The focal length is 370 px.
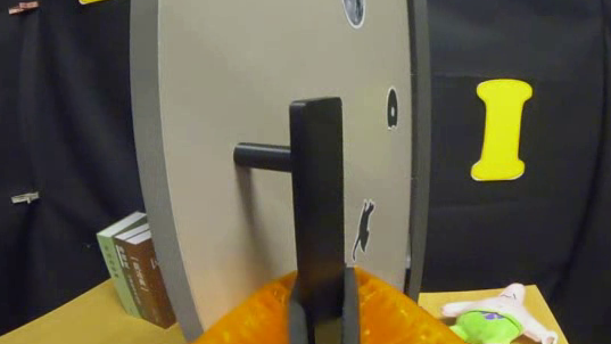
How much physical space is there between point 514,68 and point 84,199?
1343 millimetres

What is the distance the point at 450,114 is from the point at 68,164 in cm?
113.8

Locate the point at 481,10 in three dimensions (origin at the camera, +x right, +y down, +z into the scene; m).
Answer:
(0.456, -0.460, 0.795)

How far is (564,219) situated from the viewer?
939mm

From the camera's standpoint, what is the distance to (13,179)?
91.7 cm

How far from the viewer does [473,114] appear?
2.915 feet

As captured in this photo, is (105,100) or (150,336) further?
(105,100)

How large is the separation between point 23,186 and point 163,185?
1.213 meters

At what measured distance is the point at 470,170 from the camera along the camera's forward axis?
3.075ft

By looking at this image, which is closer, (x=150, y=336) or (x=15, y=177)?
(x=150, y=336)

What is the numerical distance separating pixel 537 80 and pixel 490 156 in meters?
0.272

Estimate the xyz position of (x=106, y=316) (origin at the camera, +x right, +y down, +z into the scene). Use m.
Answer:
(-0.477, 0.421, 0.750)

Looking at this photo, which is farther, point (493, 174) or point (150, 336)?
point (493, 174)

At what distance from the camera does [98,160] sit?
38.63 inches

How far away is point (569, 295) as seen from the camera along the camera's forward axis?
0.970 m

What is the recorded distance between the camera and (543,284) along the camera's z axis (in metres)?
1.016

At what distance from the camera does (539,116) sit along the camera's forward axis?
0.860m
